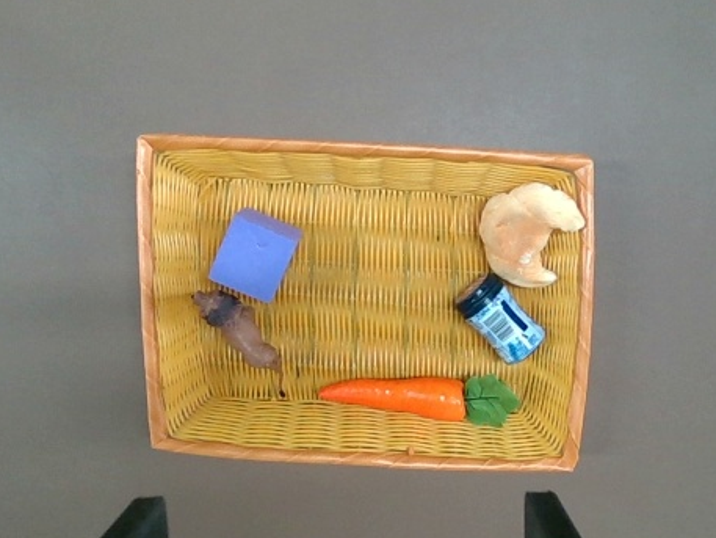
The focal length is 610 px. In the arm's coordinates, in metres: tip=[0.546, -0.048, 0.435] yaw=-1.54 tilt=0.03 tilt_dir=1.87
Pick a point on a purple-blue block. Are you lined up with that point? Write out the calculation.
Purple-blue block: pixel (257, 247)
Going straight down, the gripper lands at: (388, 289)
Offset right in the image: about -0.109 m
Offset up in the image: about 0.045 m
Image right, in the arm's axes = (cos(yaw), sin(yaw)) = (cos(-1.54), sin(-1.54)) = (0.031, -1.000)
Image up, in the arm's axes = (-sin(yaw), cos(yaw)) = (1.000, 0.031)
Move = offset right * image right + offset up * image up = -0.109 * (0.031, -1.000) + 0.045 * (1.000, 0.031) = (0.042, 0.110) m
Goal = tip + move = (0.546, -0.048) + (0.042, 0.110) = (0.588, 0.062) m
Distance to move = sqrt(0.042^2 + 0.110^2) = 0.118 m
Lined up (within 0.02 m)? 0.118 >= 0.02, so no
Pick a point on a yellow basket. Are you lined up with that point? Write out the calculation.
Yellow basket: pixel (387, 215)
Going straight down, the gripper lands at: (388, 289)
Offset right in the image: about 0.001 m
Offset up in the image: about 0.069 m
Image right, in the arm's axes = (cos(yaw), sin(yaw)) = (cos(-1.54), sin(-1.54)) = (0.031, -1.000)
Image up, in the arm's axes = (-sin(yaw), cos(yaw)) = (1.000, 0.031)
Move = offset right * image right + offset up * image up = 0.001 * (0.031, -1.000) + 0.069 * (1.000, 0.031) = (0.069, 0.001) m
Goal = tip + move = (0.546, -0.048) + (0.069, 0.001) = (0.615, -0.047) m
Distance to move = sqrt(0.069^2 + 0.001^2) = 0.069 m
Lined up (within 0.02 m)? 0.069 >= 0.02, so no
